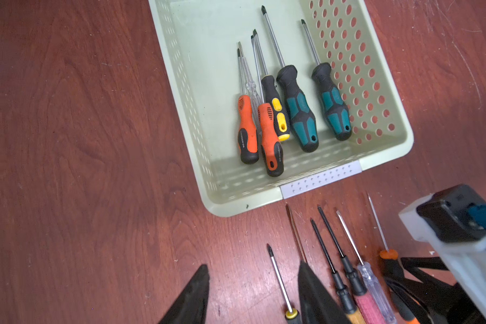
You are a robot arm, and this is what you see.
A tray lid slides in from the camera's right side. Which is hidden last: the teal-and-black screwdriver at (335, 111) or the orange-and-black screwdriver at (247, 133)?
the orange-and-black screwdriver
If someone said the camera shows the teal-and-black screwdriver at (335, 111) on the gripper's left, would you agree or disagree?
disagree
